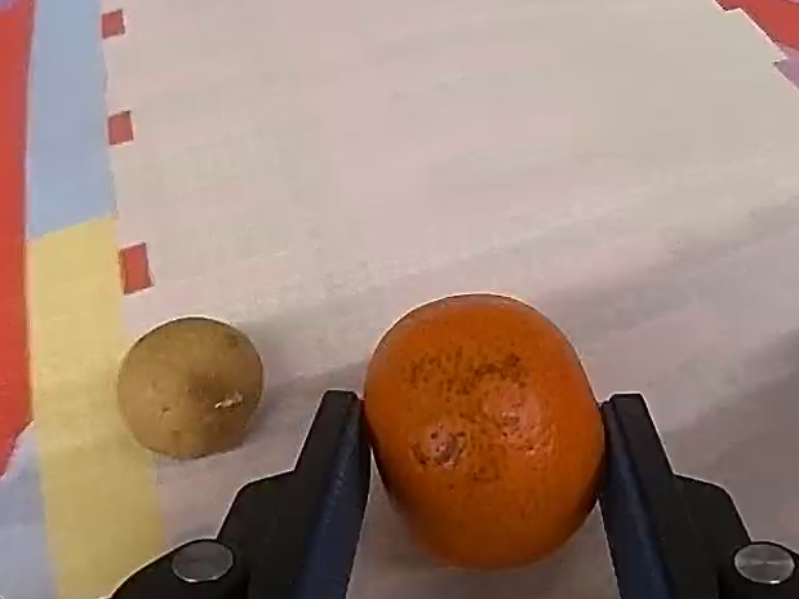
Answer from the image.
How far from the brown round fruit at 191,386 is the orange at 485,431?
Approximately 5.7 centimeters.

Is the orange at 485,431's width bigger than 7 centimeters?
No.

I need to know which of the brown round fruit at 191,386 and the orange at 485,431 is farther from the camera.
The brown round fruit.

